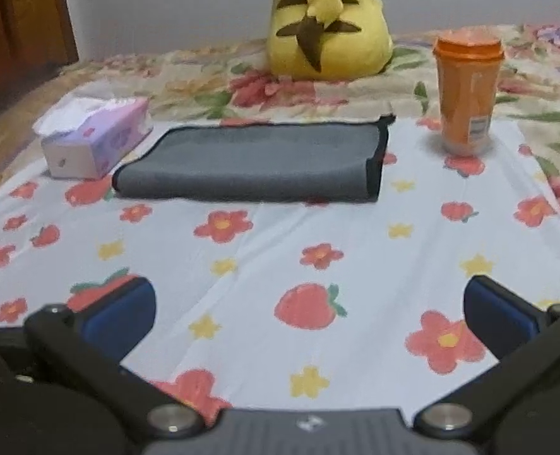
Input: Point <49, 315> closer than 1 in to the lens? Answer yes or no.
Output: no
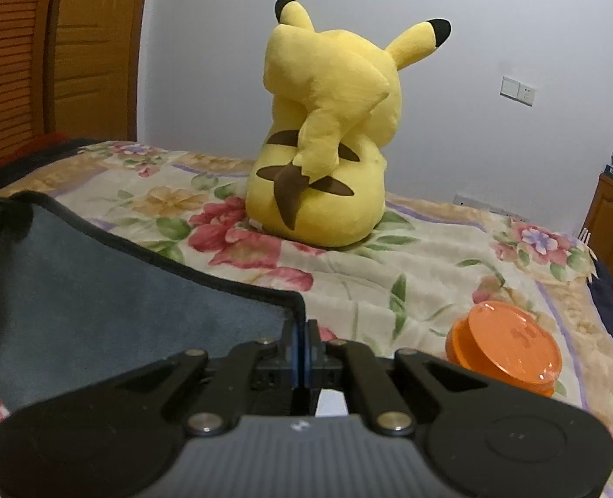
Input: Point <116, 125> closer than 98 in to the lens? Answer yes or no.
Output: yes
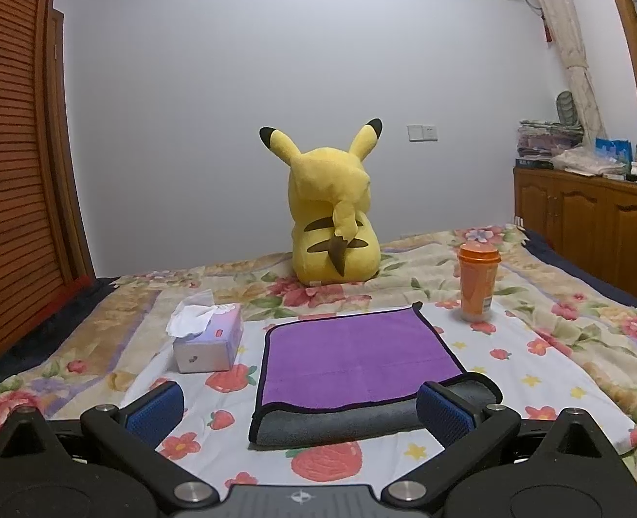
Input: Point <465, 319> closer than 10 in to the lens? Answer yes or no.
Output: no
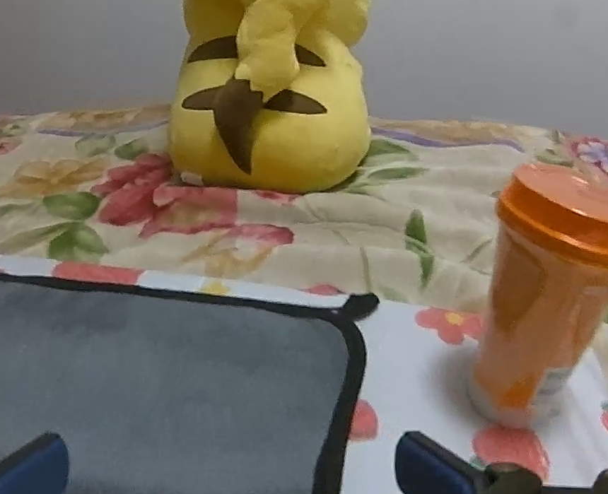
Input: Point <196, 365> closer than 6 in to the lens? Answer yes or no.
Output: no
